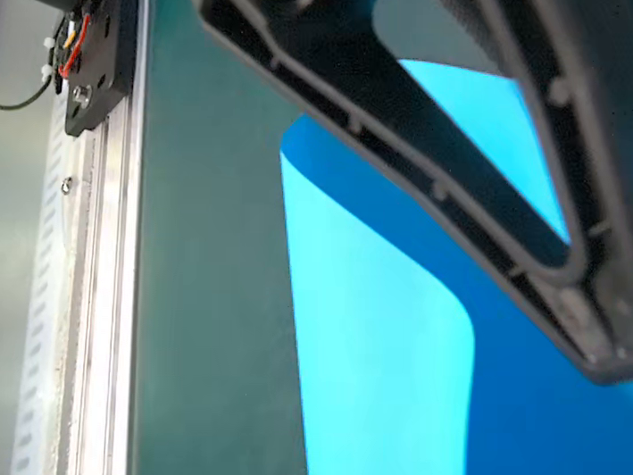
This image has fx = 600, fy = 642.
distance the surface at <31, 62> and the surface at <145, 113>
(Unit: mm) 275mm
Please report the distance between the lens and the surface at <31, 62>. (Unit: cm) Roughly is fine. 57cm
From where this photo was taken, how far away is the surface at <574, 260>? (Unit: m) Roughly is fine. 0.07m
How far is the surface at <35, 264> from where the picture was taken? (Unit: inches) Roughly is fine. 18in
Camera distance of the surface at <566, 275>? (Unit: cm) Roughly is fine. 7cm
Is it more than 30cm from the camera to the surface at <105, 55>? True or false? True
